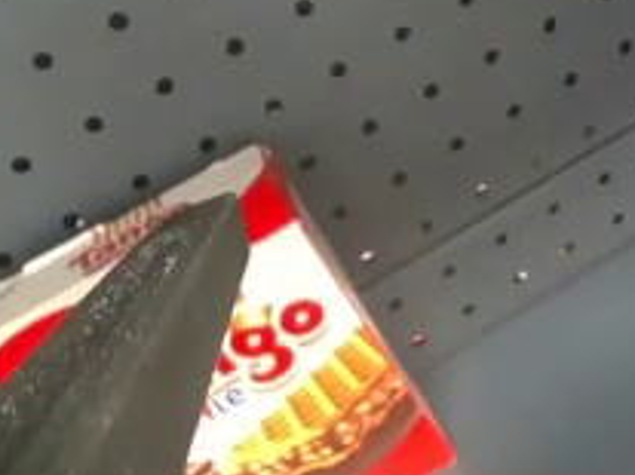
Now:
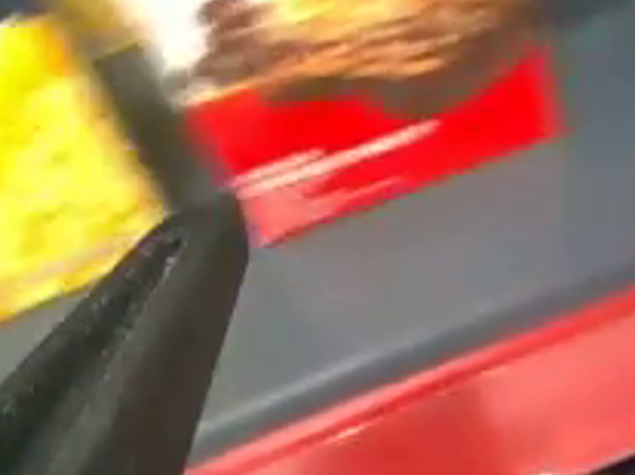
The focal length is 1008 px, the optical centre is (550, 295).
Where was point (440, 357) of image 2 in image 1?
out of view
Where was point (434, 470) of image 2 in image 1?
out of view
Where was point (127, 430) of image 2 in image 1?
on the gripper
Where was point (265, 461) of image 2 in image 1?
out of view
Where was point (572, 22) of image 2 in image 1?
out of view
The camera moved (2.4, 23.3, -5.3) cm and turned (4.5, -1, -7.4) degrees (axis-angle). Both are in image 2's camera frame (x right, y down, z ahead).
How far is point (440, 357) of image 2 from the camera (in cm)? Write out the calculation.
Match in image 1: out of view, so can't triangulate
Estimated depth ≈ 25.0 cm
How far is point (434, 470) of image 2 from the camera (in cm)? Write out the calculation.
Match in image 1: out of view, so can't triangulate
Estimated depth ≈ 25.4 cm
